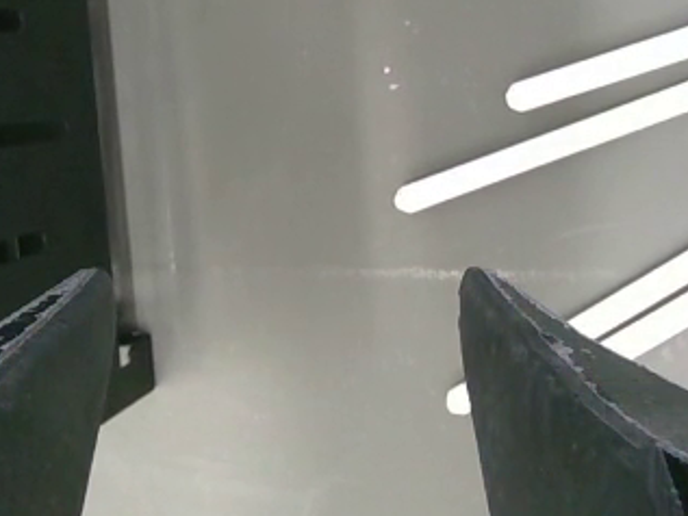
> Work out how far the spot at pixel (261, 144) is from the camera's viewpoint. In cm, please. Digits only.
26.6
> Work out how far the spot at pixel (239, 512) is from the camera's viewpoint. In cm, please. Digits only.
30.0
> Work out how far the spot at pixel (378, 501) is from the camera's viewpoint. In cm, please. Digits only.
28.0
